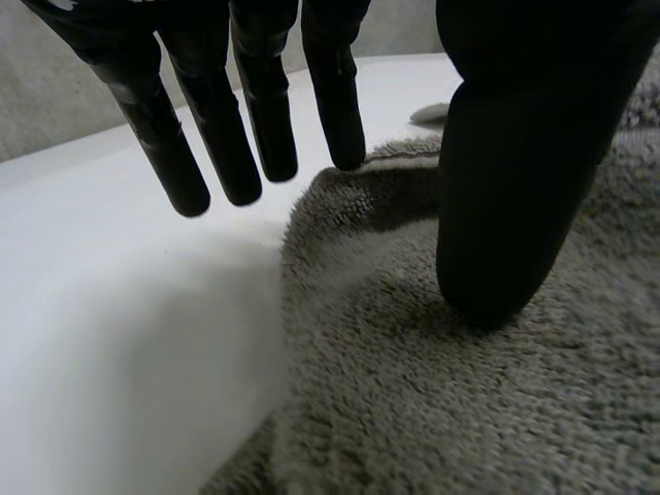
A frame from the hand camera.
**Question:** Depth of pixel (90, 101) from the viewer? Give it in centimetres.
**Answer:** 54.4

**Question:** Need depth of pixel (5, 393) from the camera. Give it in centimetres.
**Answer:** 14.8

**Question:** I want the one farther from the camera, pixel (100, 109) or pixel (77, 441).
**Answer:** pixel (100, 109)

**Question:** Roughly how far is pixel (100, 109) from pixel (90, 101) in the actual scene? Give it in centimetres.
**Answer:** 1.5

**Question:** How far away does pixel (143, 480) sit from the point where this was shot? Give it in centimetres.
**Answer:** 11.3

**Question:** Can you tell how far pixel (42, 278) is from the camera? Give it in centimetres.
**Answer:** 22.1

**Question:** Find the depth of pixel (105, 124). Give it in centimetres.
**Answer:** 56.5

